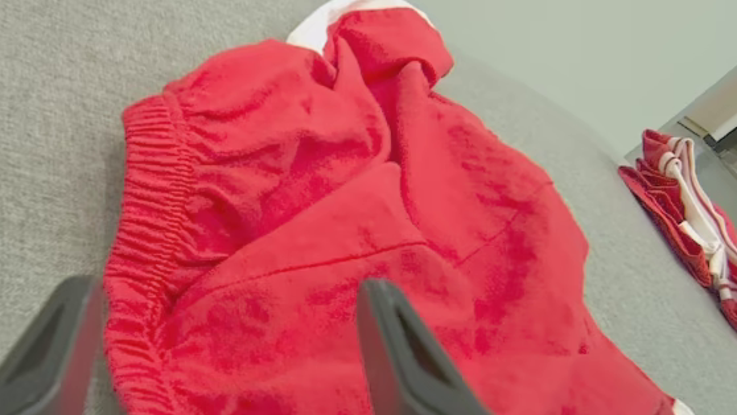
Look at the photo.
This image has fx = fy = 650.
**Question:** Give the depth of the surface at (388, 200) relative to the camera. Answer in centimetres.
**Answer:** 21 cm

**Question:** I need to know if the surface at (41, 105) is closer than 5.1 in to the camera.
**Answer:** nope

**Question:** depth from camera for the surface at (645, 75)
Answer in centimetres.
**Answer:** 117 cm

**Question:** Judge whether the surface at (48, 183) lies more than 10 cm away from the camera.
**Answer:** yep

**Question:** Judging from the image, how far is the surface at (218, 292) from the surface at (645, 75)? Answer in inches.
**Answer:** 44 in

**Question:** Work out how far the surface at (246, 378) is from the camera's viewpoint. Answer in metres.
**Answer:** 0.16 m

